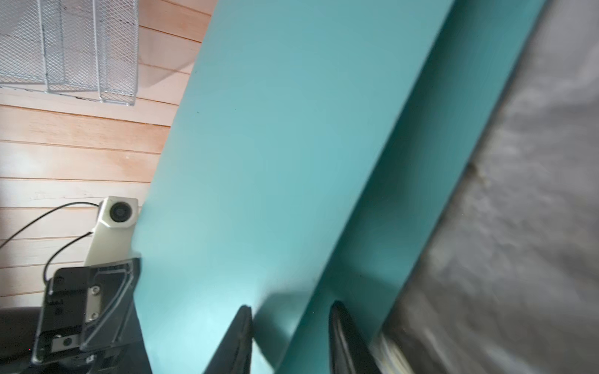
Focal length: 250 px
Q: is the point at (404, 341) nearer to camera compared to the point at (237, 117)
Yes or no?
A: Yes.
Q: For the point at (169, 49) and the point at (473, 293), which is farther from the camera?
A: point at (169, 49)
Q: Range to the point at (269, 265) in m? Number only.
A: 0.092
